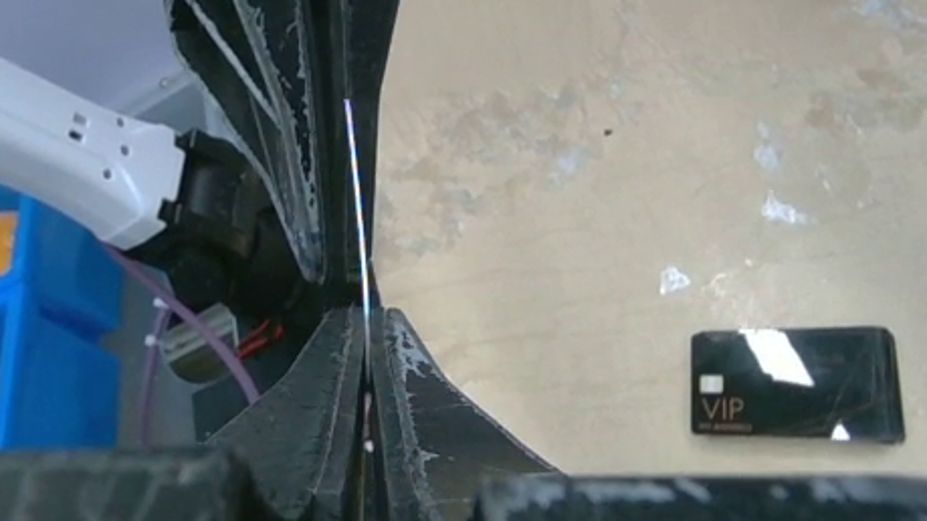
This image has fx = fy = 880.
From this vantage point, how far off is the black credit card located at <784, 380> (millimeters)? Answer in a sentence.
In this image, the depth of the black credit card located at <784, 380> is roughly 433 millimeters.
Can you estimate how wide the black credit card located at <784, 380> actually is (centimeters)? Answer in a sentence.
The black credit card located at <784, 380> is approximately 5.3 centimeters in width.
